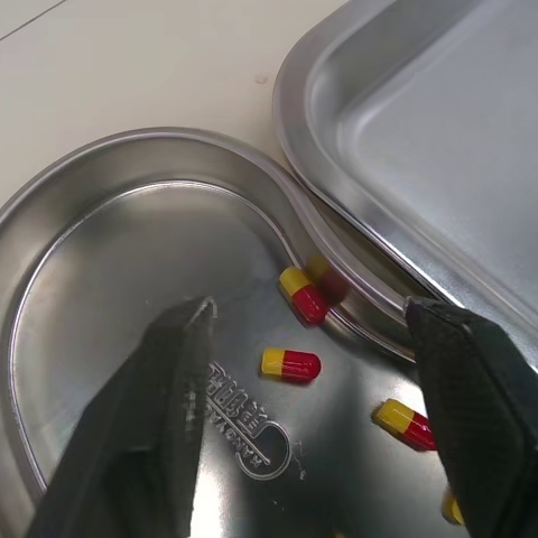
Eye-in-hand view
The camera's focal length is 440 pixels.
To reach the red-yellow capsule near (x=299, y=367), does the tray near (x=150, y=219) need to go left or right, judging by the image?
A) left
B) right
B
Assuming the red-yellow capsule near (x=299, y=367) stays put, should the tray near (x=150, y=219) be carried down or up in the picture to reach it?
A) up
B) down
B
